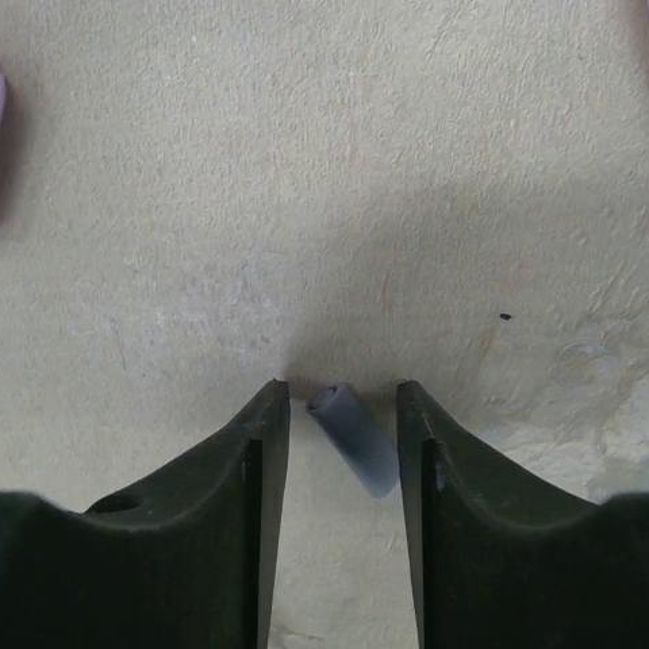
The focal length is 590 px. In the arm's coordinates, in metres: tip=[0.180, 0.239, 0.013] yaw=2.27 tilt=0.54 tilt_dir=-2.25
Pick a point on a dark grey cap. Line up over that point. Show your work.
Dark grey cap: pixel (354, 440)
Going straight down, the gripper lands at: (343, 392)
Offset right in the image: about 0.003 m
Offset up in the image: about -0.013 m
Image right, in the arm's axes = (cos(yaw), sin(yaw)) = (cos(2.27), sin(2.27)) = (-0.644, 0.765)
Image up, in the arm's axes = (-sin(yaw), cos(yaw)) = (-0.765, -0.644)
Move = offset right * image right + offset up * image up = 0.003 * (-0.644, 0.765) + (-0.013) * (-0.765, -0.644) = (0.008, 0.011) m
Goal = tip + move = (0.180, 0.239) + (0.008, 0.011) = (0.188, 0.250) m
Length of the move = sqrt(0.008^2 + 0.011^2) = 0.014 m
Lined up to begin with (within 0.02 m)? 0.014 < 0.02, so yes
